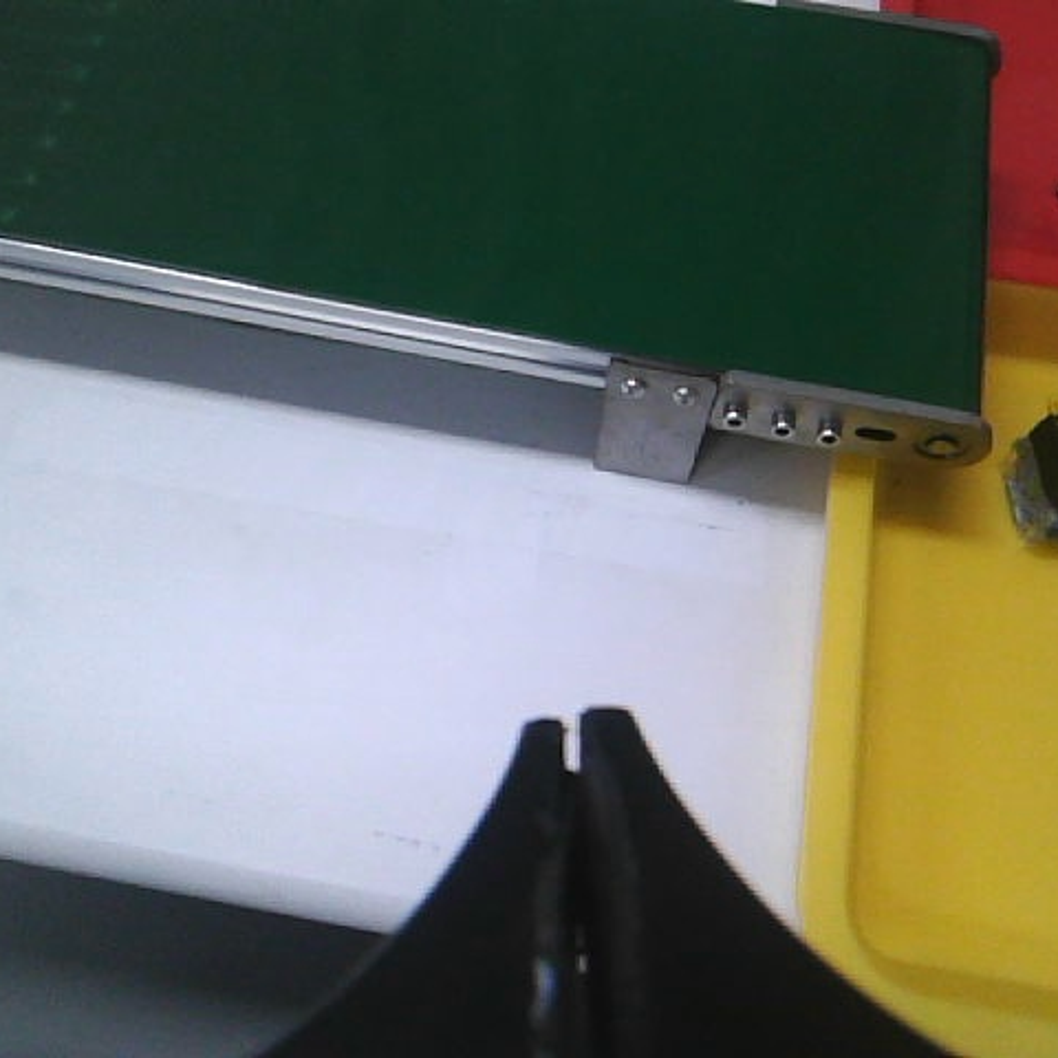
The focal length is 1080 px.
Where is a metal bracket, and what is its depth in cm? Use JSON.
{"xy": [655, 406], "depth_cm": 33.3}
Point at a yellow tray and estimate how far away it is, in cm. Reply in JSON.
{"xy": [1043, 865], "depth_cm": 32.7}
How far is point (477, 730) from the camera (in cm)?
34.0
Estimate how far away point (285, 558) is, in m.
0.362
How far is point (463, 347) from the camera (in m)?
0.324
